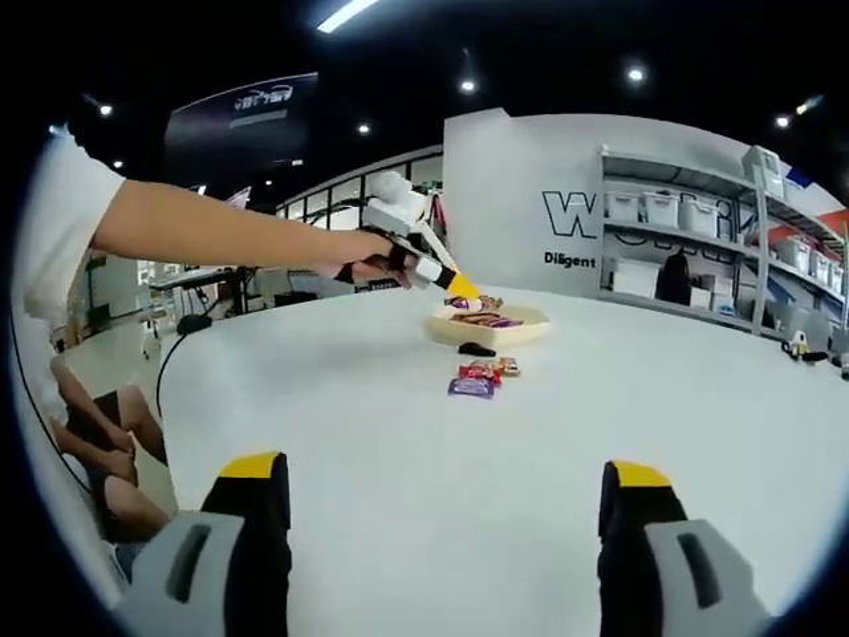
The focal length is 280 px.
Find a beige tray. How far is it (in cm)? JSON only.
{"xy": [449, 332], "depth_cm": 40.6}
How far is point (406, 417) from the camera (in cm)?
22.0
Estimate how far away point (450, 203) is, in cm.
276.8
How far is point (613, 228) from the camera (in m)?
1.839
